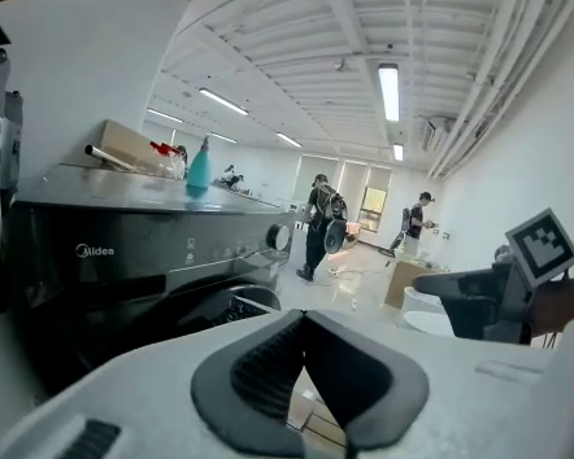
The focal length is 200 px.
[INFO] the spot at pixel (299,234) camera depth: 328 cm
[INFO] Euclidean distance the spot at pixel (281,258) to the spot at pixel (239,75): 350 cm
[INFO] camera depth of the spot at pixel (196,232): 30 cm
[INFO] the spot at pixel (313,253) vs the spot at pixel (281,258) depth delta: 219 cm
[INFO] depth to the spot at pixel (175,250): 28 cm
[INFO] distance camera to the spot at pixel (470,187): 235 cm
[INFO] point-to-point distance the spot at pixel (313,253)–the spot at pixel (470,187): 278 cm
